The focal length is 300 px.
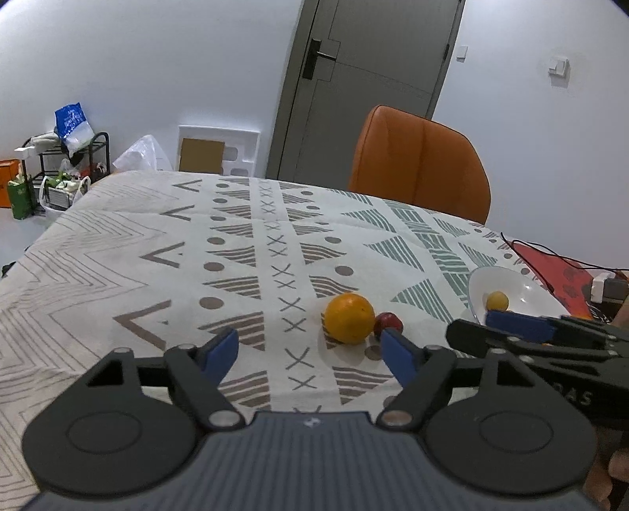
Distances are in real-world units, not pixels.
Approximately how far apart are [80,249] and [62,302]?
0.08 meters

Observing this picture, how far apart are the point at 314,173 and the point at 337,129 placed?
0.30m

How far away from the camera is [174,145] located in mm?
1470

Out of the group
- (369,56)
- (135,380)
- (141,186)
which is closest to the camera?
(135,380)

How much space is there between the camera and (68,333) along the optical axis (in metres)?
0.15

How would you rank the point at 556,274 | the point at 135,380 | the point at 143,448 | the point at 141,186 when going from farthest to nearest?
the point at 556,274 → the point at 141,186 → the point at 135,380 → the point at 143,448

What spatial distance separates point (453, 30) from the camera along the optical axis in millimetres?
1231

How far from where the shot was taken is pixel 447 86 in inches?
55.07

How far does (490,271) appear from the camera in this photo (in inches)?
12.09

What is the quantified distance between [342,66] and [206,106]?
2.536ft

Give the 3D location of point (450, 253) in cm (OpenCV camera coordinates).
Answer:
(19.5, -0.4, 39.1)

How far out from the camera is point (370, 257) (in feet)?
1.06

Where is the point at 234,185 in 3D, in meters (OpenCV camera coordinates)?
(-0.118, -0.104, 0.413)

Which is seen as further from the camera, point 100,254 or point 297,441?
point 100,254

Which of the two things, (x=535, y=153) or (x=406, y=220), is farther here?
(x=535, y=153)

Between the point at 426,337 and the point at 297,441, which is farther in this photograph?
the point at 426,337

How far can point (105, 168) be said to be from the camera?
1404 millimetres

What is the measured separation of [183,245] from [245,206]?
11.8 cm

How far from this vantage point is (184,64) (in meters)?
1.22

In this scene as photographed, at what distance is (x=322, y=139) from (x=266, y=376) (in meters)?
1.60

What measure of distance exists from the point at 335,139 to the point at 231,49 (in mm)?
794

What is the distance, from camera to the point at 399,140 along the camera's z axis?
0.69 metres

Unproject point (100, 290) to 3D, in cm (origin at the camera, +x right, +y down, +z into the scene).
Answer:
(-17.8, 2.8, 19.6)
